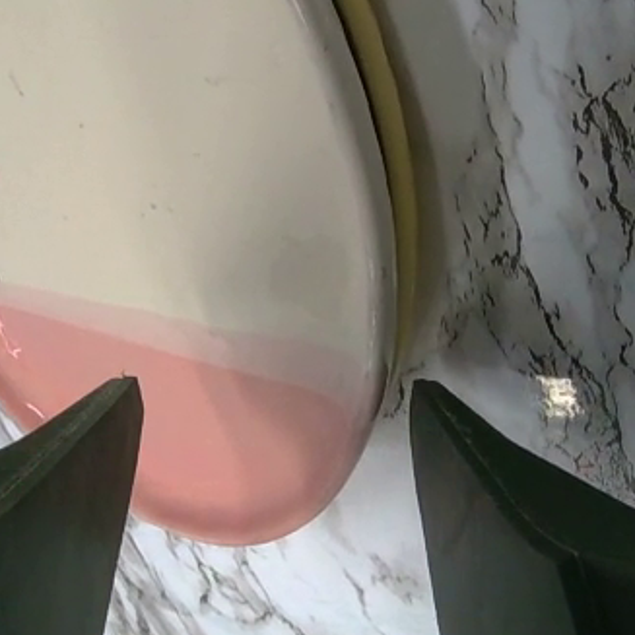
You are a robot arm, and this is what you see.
lateral offset of the cream plate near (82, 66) from the gripper fingers? Tell me briefly.

Should be 4.3cm to the left.

From where this photo was taken, how far away is the cream plate? Tell me briefly.

About 16.6cm.

